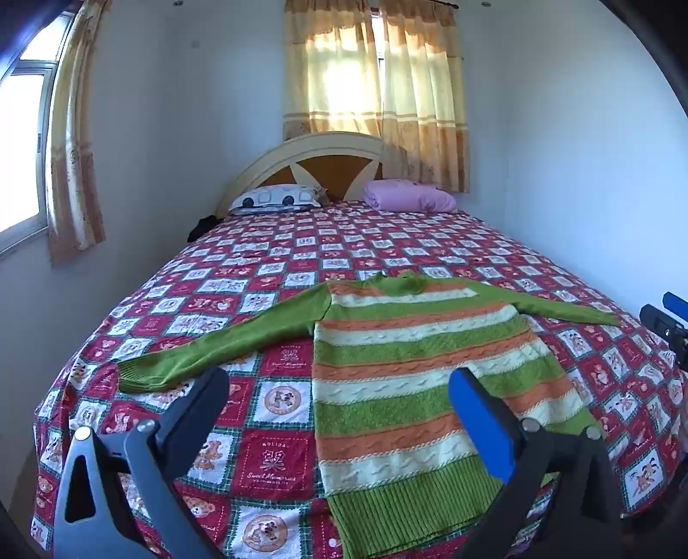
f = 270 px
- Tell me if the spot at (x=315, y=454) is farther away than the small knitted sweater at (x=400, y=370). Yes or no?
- no
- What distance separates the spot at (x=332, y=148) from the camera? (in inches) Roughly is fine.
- 68 inches
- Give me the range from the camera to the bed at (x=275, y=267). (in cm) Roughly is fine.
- 76 centimetres
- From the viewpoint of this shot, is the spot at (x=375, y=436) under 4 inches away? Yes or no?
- no
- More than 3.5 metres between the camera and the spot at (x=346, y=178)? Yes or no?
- no
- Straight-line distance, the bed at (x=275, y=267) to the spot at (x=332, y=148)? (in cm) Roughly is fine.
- 140 centimetres
